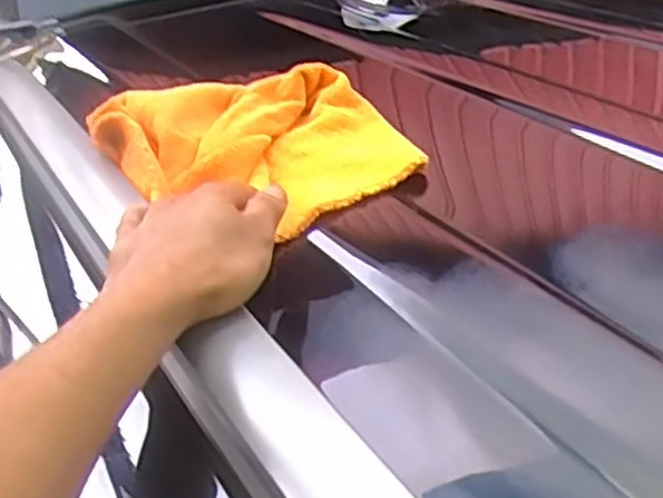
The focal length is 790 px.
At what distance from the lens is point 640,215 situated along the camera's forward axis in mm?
713

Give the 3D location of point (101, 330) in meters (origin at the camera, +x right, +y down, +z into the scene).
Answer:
(-0.102, 0.036, 0.349)

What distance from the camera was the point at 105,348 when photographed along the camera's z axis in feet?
1.129

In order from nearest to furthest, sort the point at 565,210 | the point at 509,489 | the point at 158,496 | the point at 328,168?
the point at 509,489 → the point at 158,496 → the point at 328,168 → the point at 565,210

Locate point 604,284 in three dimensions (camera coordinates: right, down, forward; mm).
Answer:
(163, 21, 473)

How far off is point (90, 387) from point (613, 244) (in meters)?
0.331

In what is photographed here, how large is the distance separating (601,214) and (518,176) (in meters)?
0.116

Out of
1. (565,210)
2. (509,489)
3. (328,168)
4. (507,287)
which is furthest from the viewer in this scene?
(565,210)

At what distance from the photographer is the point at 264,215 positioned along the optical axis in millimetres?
460

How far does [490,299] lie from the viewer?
0.461m

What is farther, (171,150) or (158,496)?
(171,150)

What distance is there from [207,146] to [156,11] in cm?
56.6

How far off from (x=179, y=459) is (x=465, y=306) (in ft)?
0.593

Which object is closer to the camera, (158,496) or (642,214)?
(158,496)

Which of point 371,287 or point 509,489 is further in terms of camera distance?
point 371,287

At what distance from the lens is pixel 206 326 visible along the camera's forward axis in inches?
16.53

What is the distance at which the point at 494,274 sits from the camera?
476 mm

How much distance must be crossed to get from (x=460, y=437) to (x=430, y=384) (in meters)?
0.040

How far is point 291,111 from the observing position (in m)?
0.646

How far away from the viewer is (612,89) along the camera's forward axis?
2.191 ft

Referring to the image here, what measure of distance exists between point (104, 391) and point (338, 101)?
0.382 m

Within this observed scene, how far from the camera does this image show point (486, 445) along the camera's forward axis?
1.217ft

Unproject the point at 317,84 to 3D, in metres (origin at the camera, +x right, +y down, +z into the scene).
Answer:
(-0.012, -0.140, 0.666)
